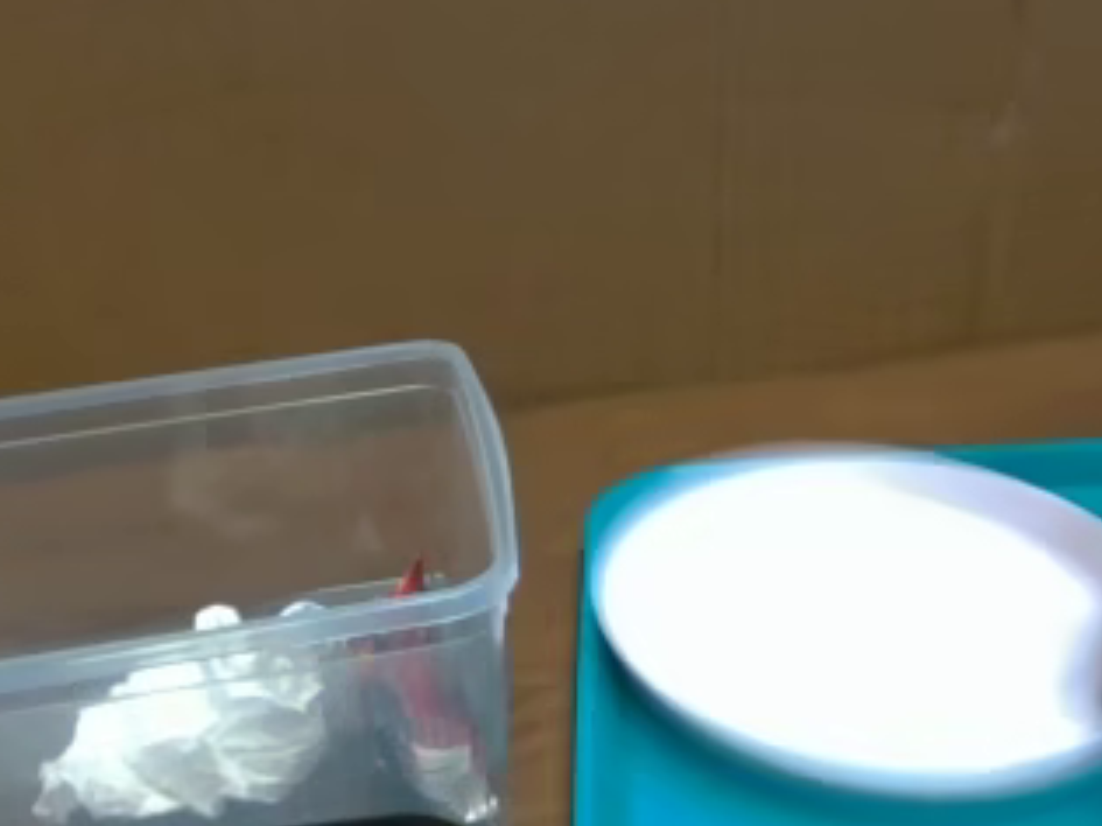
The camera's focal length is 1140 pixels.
### Suppose a toy car drives from the white tissue straight to the photo's right side. Does it have to cross the middle of the photo?
yes

### If this photo were flipped left-to-right, on which side would the white tissue appear, left or right?
right

